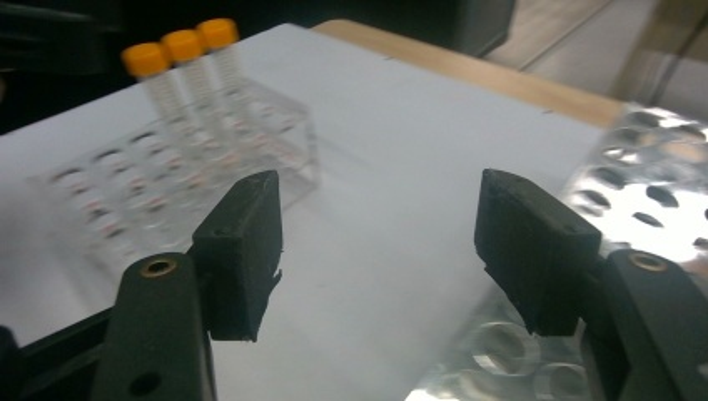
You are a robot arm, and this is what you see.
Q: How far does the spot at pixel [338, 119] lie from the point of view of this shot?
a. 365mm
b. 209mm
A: a.
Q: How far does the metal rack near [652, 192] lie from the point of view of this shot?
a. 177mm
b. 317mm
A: a.
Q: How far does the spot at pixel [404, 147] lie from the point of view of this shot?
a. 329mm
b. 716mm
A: a.
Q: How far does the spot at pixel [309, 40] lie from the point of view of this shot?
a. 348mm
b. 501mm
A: b.
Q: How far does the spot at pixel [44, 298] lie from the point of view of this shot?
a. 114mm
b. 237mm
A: b.
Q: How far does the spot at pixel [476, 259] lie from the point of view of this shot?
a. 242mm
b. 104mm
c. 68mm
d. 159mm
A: a.
